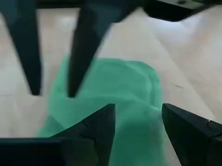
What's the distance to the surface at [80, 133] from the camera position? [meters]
It's about 0.061 meters away.

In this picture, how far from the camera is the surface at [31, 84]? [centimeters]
6.5 centimeters from the camera.

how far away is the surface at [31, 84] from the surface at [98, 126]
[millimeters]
About 34 millimeters.

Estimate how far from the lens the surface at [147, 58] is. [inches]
Roughly 7.4 inches.

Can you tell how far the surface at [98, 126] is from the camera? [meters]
I'd say 0.068 meters.

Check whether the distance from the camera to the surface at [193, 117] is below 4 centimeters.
Nope.

